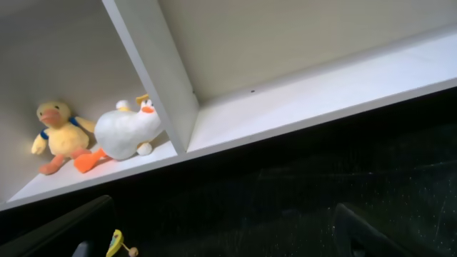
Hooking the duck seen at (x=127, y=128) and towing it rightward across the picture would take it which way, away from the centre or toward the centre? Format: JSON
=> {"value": "toward the centre"}
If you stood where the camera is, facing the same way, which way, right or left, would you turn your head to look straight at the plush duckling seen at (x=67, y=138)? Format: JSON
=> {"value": "left"}
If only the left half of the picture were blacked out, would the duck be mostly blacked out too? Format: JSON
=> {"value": "yes"}
